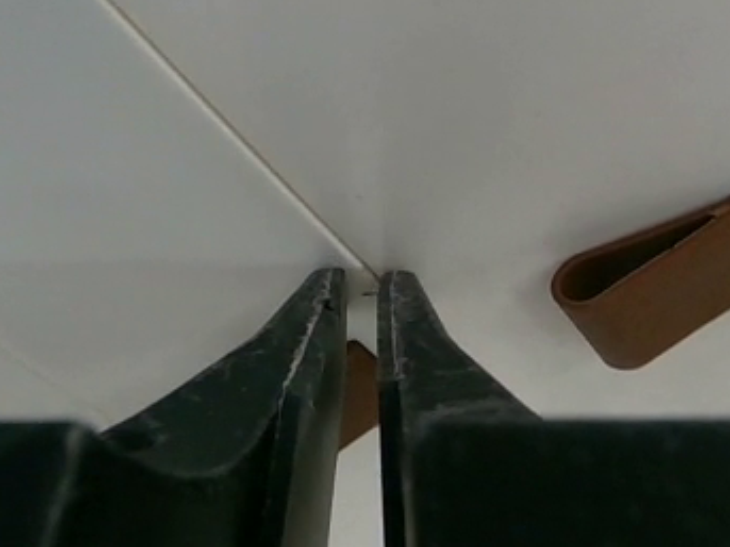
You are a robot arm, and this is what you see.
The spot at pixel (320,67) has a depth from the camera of 0.120 metres.
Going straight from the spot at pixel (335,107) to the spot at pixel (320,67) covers 0.007 metres.
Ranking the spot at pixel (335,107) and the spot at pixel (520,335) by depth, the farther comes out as the spot at pixel (520,335).
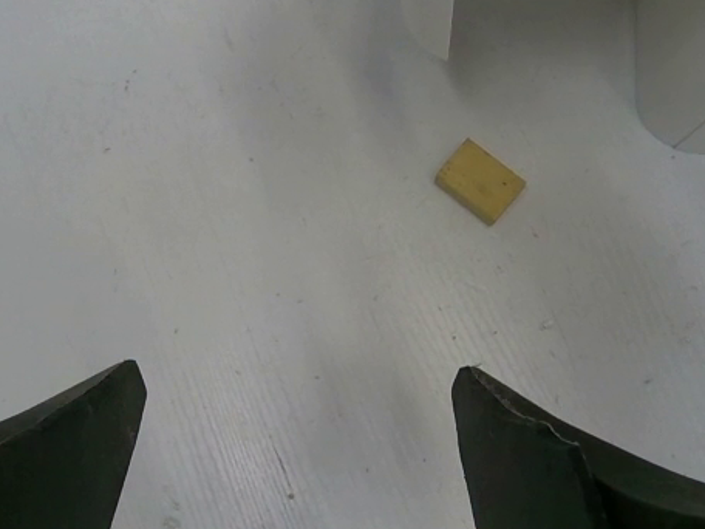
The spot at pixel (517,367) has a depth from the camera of 0.259 metres.
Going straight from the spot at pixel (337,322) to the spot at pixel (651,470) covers 0.188 metres.
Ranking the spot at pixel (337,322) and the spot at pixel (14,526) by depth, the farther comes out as the spot at pixel (337,322).
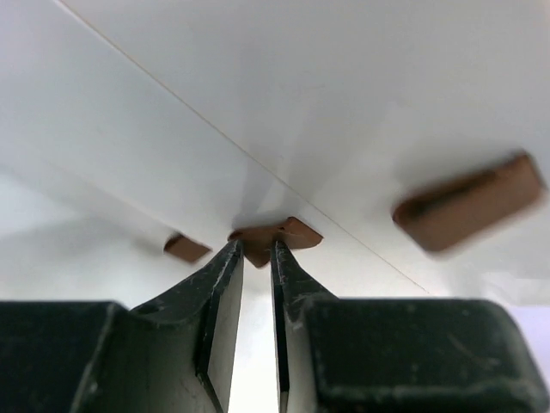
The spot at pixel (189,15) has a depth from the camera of 0.081 metres.
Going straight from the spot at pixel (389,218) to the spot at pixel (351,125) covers 0.048 metres.
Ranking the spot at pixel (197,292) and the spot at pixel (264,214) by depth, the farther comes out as the spot at pixel (264,214).
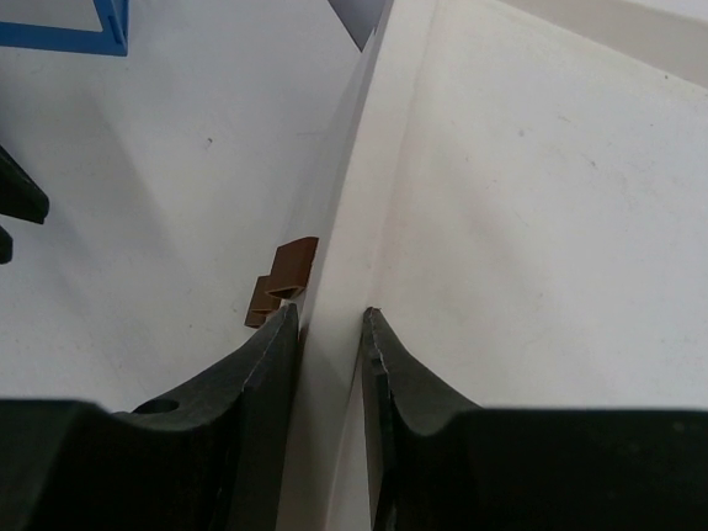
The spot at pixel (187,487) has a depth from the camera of 0.055 metres.
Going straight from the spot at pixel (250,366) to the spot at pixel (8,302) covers 0.322 metres.
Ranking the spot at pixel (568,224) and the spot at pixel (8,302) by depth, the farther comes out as the spot at pixel (8,302).
